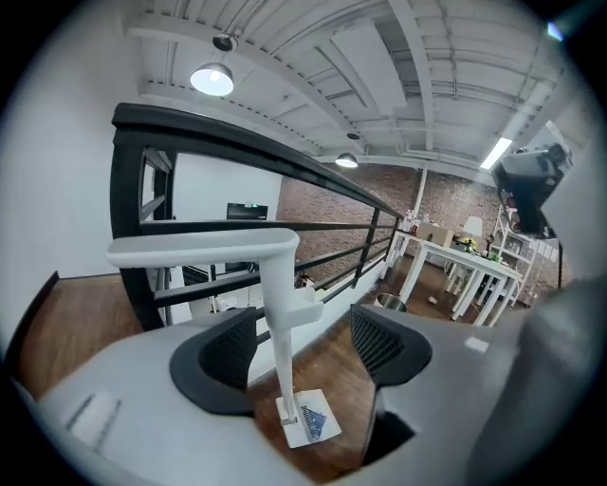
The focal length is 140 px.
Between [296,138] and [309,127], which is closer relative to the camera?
[309,127]

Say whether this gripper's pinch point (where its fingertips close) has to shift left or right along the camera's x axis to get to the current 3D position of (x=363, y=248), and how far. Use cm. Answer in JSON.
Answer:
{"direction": "right", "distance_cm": 50.9}

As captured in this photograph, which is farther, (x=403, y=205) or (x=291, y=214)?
(x=291, y=214)

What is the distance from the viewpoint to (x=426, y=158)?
2.580 meters

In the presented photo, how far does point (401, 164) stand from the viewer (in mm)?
3234

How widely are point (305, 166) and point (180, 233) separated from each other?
38.7cm

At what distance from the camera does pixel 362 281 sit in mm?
1552

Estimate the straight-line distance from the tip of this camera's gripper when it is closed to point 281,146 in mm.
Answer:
383

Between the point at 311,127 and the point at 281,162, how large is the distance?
4.421 m

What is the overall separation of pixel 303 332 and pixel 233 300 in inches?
162.85

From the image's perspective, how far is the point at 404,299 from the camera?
1096 millimetres

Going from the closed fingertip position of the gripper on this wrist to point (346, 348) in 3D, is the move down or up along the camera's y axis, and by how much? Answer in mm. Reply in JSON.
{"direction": "down", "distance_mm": 653}

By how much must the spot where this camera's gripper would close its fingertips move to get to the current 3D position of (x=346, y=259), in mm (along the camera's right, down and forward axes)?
(1414, 631, 4569)

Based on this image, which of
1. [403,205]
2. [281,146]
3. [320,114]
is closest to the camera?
[281,146]

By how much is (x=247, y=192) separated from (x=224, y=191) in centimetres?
94.6

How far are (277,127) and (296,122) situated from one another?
0.599 meters

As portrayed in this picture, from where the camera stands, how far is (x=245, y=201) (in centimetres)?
559.9

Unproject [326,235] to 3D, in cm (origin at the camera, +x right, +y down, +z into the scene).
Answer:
(81.2, -12.3, 514.0)

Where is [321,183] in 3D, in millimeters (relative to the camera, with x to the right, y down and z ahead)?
(67, -211, 522)

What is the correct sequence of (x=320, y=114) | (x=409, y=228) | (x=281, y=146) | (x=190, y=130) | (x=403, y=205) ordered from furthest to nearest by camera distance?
1. (x=403, y=205)
2. (x=320, y=114)
3. (x=409, y=228)
4. (x=281, y=146)
5. (x=190, y=130)

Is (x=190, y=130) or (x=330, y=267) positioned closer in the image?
(x=190, y=130)

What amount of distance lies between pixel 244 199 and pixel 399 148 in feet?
18.493

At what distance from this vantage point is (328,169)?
0.503 meters

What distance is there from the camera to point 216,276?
5567 millimetres

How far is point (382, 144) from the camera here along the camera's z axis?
3.500 meters

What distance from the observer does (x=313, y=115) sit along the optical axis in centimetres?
288.5

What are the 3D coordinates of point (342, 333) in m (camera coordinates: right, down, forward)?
(0.276, 0.678, 0.902)
